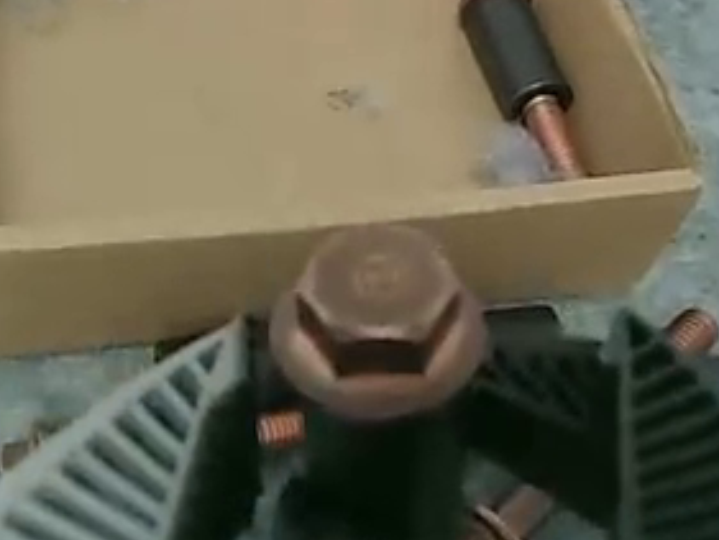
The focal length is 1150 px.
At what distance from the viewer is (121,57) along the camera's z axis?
0.29 metres

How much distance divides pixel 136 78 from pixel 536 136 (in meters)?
0.10

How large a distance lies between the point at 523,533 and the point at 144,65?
0.485ft

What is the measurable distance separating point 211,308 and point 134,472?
12.8 centimetres

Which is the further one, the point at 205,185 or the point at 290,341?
the point at 205,185

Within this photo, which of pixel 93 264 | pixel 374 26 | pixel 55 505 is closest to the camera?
pixel 55 505

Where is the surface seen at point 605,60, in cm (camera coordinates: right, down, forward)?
(6.0, -5.1, 27.6)

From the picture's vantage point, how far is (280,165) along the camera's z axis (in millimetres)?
274

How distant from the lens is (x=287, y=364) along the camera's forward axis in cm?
11.4

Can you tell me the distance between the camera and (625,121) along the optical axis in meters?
0.27

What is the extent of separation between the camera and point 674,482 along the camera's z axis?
0.10 metres

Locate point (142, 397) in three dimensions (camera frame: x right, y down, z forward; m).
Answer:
(-0.021, 0.012, 0.112)

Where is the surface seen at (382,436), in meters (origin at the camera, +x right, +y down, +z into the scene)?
(0.002, 0.017, 0.117)

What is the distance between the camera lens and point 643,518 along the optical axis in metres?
0.10

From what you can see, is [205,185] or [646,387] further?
[205,185]

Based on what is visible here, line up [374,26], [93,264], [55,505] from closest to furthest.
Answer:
[55,505], [93,264], [374,26]

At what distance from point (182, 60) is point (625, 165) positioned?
0.11 meters

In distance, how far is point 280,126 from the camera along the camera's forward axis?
0.28 m

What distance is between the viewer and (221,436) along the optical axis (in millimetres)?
113

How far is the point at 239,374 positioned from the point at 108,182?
0.515 ft

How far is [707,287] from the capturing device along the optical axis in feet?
0.96

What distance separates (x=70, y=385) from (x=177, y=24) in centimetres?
10.9

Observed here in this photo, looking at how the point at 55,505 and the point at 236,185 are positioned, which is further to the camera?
the point at 236,185
